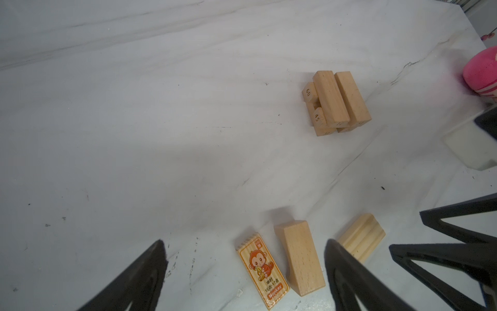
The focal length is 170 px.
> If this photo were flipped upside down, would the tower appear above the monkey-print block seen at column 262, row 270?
no
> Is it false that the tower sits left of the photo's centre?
yes
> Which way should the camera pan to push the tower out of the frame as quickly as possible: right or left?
left
